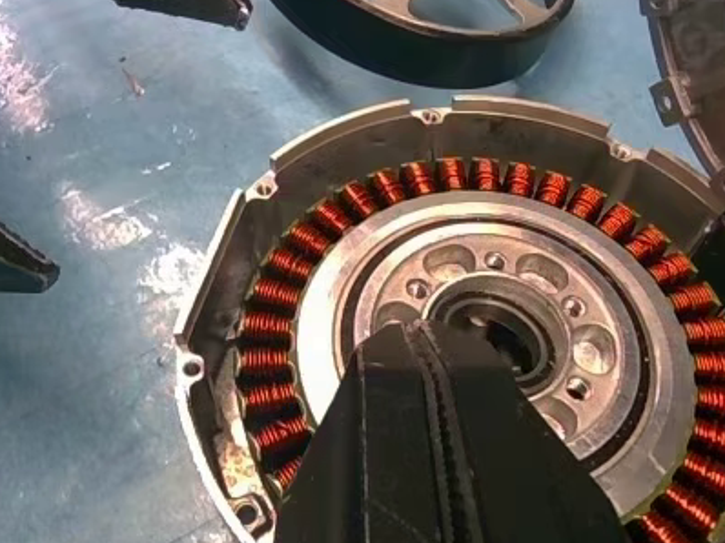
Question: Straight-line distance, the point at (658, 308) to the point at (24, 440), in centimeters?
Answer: About 11.4 centimeters, straight-line.

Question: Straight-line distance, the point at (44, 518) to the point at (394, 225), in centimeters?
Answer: About 8.0 centimeters, straight-line.

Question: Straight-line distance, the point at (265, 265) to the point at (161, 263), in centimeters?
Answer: About 4.1 centimeters, straight-line.

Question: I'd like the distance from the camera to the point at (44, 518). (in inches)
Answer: 4.9 inches.

